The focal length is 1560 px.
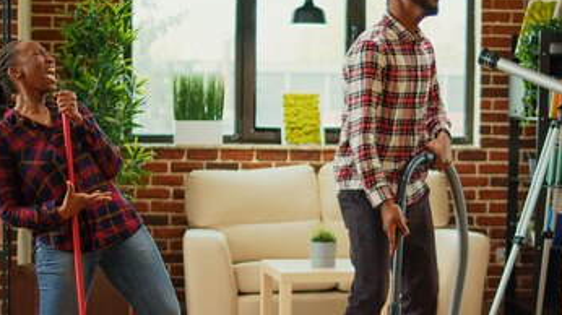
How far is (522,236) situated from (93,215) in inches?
106

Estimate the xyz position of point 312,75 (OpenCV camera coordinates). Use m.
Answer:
(0.19, -0.49, 9.31)

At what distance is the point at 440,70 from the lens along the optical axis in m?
9.38

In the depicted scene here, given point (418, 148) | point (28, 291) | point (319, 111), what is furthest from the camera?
point (319, 111)

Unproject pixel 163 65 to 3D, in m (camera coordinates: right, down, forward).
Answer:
(-0.69, -0.54, 9.23)

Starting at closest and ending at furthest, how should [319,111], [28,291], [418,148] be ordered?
[418,148] → [28,291] → [319,111]

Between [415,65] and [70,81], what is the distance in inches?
127

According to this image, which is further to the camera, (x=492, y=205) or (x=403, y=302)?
(x=492, y=205)

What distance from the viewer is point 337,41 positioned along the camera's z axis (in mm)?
9313

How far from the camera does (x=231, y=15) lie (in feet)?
30.3

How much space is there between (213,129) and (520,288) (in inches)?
80.8

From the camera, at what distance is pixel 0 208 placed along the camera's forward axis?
18.0 feet

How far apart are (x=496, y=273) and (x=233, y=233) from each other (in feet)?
5.71

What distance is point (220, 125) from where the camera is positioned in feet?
29.6

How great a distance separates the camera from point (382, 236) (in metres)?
5.51

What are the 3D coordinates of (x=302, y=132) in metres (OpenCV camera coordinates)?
(0.13, -0.15, 9.04)

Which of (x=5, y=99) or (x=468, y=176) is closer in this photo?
(x=5, y=99)

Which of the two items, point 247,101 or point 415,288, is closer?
point 415,288

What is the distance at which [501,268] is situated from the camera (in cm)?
926

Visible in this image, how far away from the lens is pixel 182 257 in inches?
352

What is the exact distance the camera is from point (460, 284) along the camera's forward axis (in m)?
5.73

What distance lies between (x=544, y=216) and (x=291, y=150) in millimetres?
1543

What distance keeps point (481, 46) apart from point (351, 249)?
3869 millimetres
